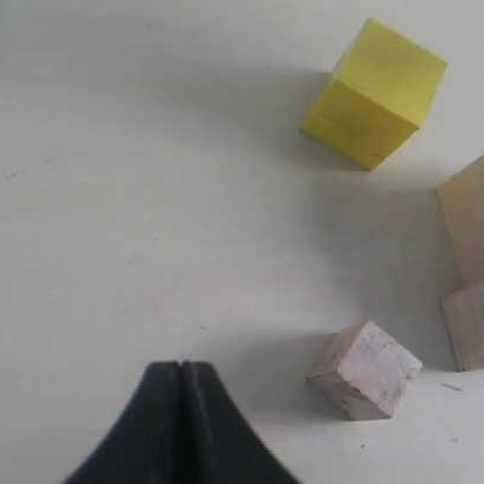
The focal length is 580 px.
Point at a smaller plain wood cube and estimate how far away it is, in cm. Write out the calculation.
Position in the image: (362, 370)
Endpoints: (329, 343), (399, 399)
Size in the image = √((399 − 329)² + (399 − 343)²) = 90 px
Real size ≈ 5.1 cm
Depth = focal length × real size ÷ size in the image = 580 × 5.1 ÷ 90 = 32.9 cm
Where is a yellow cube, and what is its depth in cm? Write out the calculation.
Position in the image: (373, 104)
Endpoints: (333, 72), (422, 123)
Size in the image = √((422 − 333)² + (123 − 72)²) = 103 px
Real size ≈ 6.4 cm
Depth = focal length × real size ÷ size in the image = 580 × 6.4 ÷ 103 = 36.0 cm
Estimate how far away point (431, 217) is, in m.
0.412
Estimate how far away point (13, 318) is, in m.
0.330
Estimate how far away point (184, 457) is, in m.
0.098
